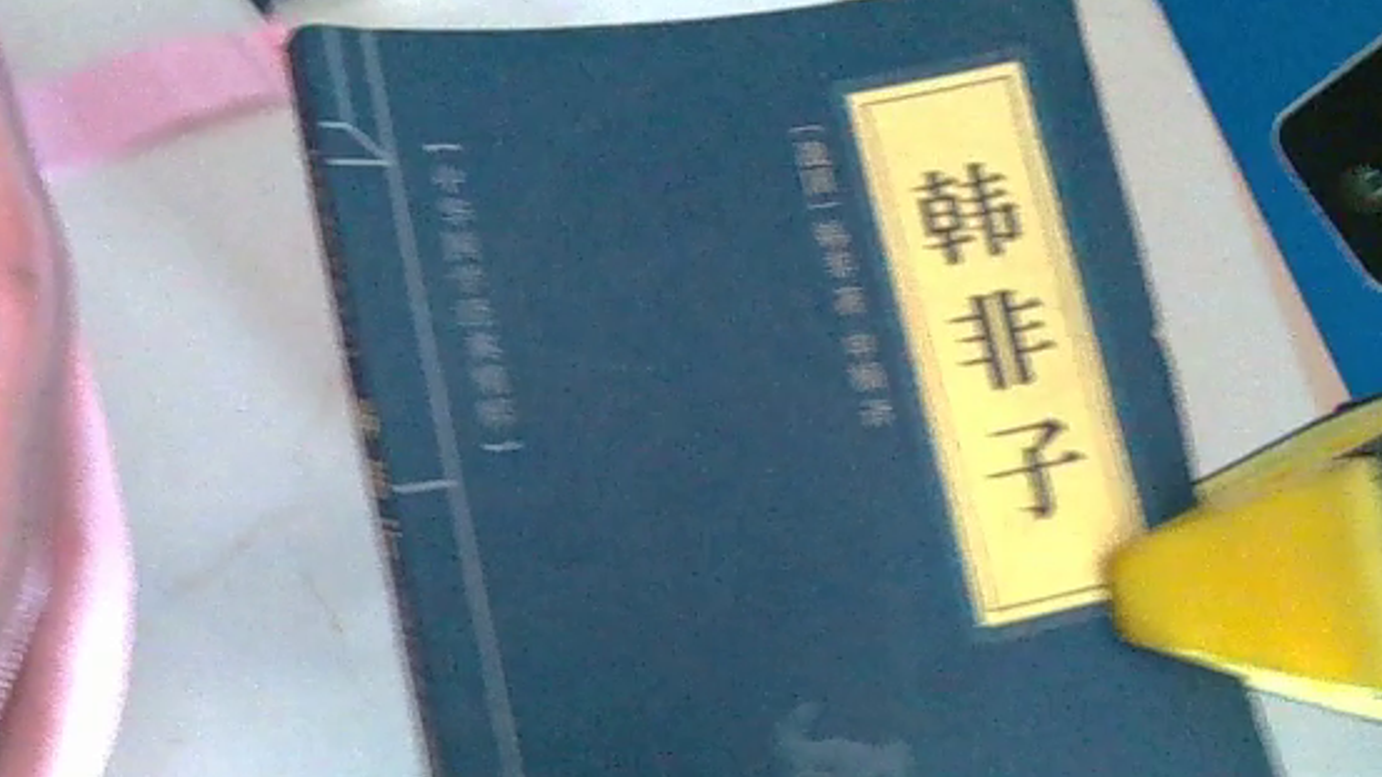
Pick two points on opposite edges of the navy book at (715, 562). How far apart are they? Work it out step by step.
Real span ≈ 12.8 cm
Edge pixels: (404, 627), (1184, 465)
Span in pixels = √((1184 - 404)² + (627 - 465)²) = 797 px
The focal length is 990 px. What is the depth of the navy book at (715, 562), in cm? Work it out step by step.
Distance = focal length · real span / span in pixels = 990 · 12.8 / 797 = 15.9 cm
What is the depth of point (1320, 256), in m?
0.508
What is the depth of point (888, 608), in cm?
15.4
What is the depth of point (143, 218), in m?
0.277
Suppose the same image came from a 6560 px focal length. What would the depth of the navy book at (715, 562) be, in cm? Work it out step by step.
Distance = focal length · real span / span in pixels = 6560 · 12.8 / 797 = 105.4 cm
